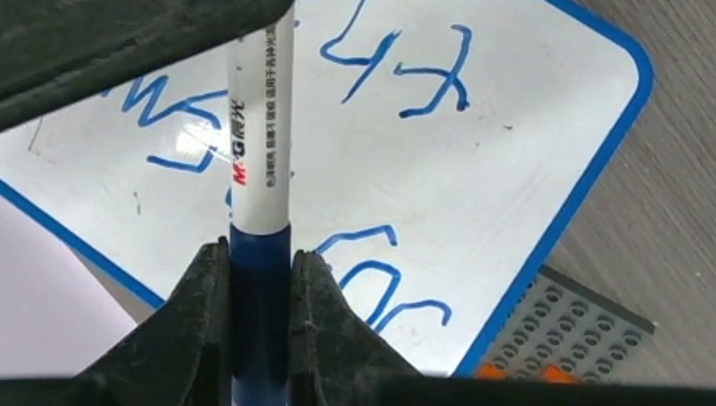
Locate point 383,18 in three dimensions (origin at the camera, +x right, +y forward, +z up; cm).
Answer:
(1.0, 31.5, 8.1)

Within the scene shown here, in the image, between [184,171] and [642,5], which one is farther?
[642,5]

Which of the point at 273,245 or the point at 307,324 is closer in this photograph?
the point at 307,324

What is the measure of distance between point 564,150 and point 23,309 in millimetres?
578

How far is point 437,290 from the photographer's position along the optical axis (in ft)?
0.993

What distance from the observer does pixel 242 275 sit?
0.410 feet

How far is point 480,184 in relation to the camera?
12.15 inches

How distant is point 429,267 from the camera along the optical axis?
304mm

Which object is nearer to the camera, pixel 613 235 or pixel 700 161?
pixel 700 161

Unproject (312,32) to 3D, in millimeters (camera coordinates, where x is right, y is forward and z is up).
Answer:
(-21, 313, 76)

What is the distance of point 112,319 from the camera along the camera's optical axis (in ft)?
2.435

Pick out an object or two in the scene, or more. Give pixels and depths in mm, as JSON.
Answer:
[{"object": "grey studded plate", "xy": [559, 336], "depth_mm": 456}, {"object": "whiteboard", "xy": [526, 127], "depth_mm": 312}, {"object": "white marker", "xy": [255, 127], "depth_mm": 110}]

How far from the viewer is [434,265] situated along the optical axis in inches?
11.96

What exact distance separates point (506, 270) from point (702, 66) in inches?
5.13

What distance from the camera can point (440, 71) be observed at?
0.313m

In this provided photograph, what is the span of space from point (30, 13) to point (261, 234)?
5.9 centimetres

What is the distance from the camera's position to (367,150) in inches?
12.13

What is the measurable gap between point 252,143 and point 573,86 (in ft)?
0.768
